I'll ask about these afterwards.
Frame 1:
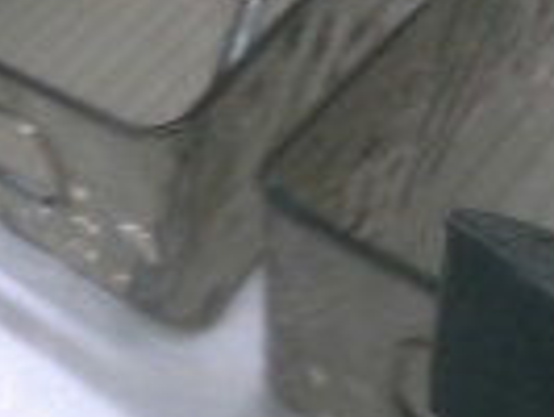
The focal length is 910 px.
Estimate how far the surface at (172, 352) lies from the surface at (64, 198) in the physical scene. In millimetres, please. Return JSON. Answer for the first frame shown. {"answer_mm": 50}
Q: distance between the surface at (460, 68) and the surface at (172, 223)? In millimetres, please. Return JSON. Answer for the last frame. {"answer_mm": 84}
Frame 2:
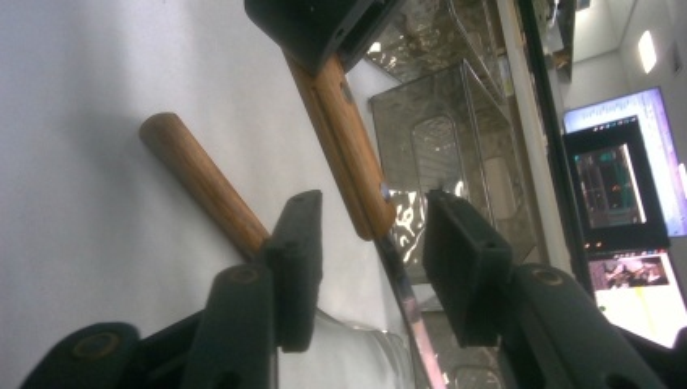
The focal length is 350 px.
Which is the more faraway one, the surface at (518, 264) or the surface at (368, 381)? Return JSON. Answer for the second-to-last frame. {"answer": "surface at (368, 381)"}
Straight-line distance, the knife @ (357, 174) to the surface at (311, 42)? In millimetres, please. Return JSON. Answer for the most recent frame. {"answer_mm": 31}
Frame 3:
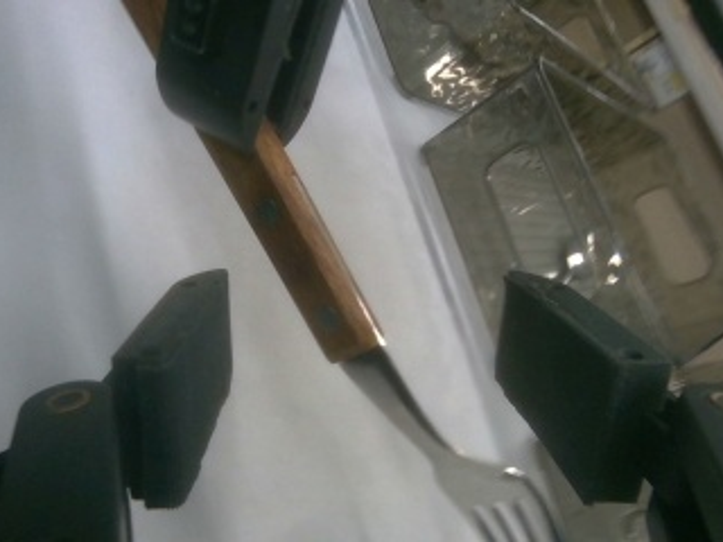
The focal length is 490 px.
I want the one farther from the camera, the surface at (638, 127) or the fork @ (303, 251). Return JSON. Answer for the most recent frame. {"answer": "surface at (638, 127)"}
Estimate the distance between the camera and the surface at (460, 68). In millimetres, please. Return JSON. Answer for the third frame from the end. {"answer_mm": 234}
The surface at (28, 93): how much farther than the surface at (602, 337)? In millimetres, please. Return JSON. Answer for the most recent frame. {"answer_mm": 63}
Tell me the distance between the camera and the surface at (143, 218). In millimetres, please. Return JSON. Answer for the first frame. {"answer_mm": 200}
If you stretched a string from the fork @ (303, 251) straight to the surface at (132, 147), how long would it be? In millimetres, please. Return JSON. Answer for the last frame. {"answer_mm": 89}
